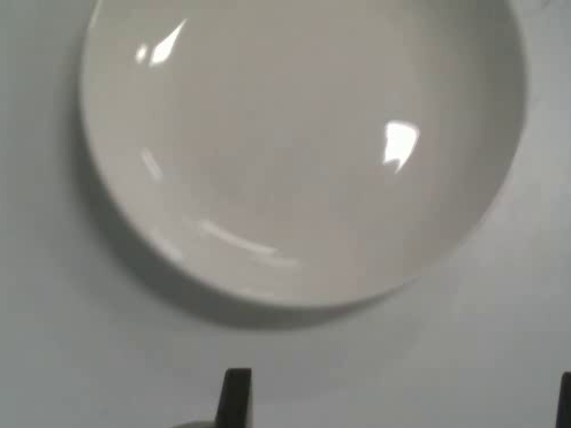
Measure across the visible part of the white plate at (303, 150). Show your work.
Real span ~ 17.1 cm
Edge pixels: (92, 153), (512, 153)
Span in pixels = 512 - 92 = 420 px
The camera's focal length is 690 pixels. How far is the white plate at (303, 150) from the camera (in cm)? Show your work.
Depth = focal length * real span / span in pixels = 690 * 17.1 / 420 = 28.1 cm
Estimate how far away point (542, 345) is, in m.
0.307
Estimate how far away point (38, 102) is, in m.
0.305
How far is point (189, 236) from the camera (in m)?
0.285
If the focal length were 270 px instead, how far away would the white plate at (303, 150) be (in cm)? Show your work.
Depth = focal length * real span / span in pixels = 270 * 17.1 / 420 = 11.0 cm
